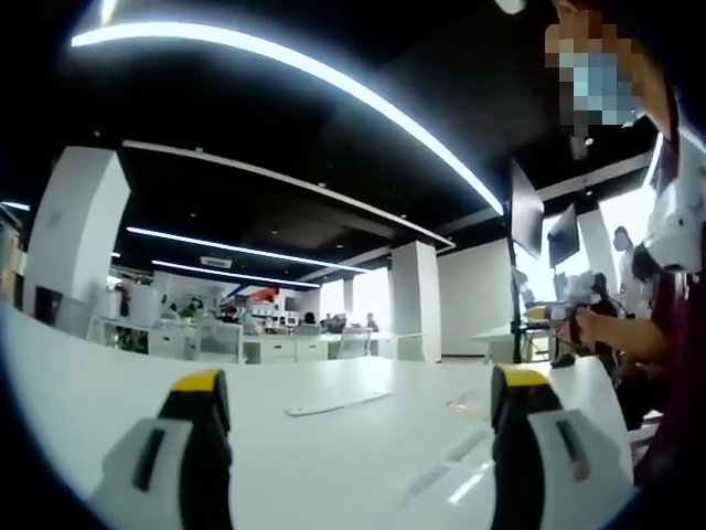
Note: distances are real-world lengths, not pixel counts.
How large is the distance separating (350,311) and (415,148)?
4750mm

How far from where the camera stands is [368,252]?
21.586 ft

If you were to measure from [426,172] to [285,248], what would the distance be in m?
4.289

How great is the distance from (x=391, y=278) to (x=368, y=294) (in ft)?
2.673

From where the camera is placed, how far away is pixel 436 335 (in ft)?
16.851

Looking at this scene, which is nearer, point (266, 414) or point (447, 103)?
point (266, 414)

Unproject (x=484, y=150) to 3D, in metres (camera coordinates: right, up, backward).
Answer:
(1.779, 1.567, -2.550)

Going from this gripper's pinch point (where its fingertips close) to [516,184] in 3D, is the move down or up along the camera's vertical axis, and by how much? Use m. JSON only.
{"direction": "up", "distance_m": 0.385}

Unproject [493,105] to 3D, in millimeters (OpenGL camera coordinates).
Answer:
(1569, 1810, -1810)

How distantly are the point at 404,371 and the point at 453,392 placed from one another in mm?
373

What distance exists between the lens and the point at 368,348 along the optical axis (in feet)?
10.436

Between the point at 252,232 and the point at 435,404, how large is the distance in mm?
5428

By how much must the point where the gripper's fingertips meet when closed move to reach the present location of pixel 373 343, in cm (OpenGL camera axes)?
(26.7, -120.7, -333.9)

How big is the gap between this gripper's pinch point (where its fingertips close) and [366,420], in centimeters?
38.8

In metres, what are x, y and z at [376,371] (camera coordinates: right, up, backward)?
(0.085, -0.454, -0.895)

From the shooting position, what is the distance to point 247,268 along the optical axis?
6.813 metres

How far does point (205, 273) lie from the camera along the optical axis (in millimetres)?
6073

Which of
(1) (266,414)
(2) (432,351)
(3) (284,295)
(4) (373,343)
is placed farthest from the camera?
(3) (284,295)

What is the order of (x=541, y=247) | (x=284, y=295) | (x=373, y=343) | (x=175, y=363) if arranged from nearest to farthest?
1. (x=175, y=363)
2. (x=541, y=247)
3. (x=373, y=343)
4. (x=284, y=295)

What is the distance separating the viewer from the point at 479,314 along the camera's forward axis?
498.9 centimetres

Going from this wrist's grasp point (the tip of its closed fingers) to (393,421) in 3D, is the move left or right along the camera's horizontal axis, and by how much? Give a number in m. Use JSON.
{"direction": "right", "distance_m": 0.078}

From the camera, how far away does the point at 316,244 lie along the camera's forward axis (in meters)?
5.977

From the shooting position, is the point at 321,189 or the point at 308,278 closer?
the point at 321,189

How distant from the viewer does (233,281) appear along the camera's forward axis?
6.498 metres

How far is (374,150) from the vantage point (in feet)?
9.387

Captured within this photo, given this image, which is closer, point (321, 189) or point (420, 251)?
point (321, 189)

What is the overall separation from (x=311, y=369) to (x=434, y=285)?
5120 millimetres
